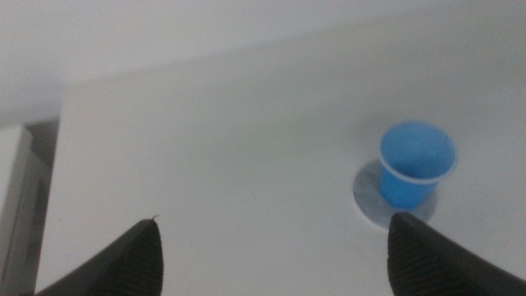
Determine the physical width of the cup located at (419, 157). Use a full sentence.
The estimated width of the cup located at (419, 157) is 8.6 cm.
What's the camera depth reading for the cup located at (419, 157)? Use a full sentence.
From the lens, the cup located at (419, 157) is about 38.4 cm away.
